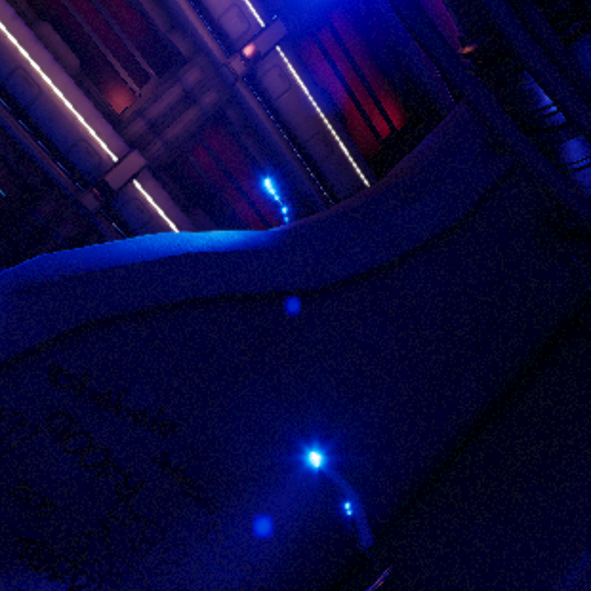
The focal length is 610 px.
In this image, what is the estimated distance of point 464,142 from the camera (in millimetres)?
9380

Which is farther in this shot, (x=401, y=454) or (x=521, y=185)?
(x=521, y=185)

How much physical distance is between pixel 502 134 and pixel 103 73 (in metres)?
11.8

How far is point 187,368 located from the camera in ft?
25.8

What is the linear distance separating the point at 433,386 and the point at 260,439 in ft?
9.90

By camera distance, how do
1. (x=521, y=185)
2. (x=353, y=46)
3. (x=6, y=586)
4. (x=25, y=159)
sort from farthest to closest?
(x=353, y=46), (x=25, y=159), (x=521, y=185), (x=6, y=586)

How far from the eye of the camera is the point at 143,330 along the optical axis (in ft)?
24.9

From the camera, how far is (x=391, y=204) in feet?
29.0

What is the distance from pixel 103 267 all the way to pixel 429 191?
463 centimetres

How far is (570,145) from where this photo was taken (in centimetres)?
713

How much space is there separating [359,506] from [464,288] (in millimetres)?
4335

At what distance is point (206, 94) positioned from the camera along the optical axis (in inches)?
611

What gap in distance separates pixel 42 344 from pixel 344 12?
1382 cm

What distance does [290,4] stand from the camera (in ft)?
54.6

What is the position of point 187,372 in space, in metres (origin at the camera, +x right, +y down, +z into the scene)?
(-1.41, 1.04, 7.85)

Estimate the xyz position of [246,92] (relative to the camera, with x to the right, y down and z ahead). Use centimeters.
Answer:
(-119, -467, 1558)

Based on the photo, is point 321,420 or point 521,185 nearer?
point 321,420

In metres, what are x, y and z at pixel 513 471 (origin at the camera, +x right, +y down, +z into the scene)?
(3.22, 2.64, 8.78)

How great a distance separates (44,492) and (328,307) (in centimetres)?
447

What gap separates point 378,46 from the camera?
709 inches

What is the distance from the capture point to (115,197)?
46.3ft

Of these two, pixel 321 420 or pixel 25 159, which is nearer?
pixel 321 420

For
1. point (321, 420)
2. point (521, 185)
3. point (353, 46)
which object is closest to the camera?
point (321, 420)
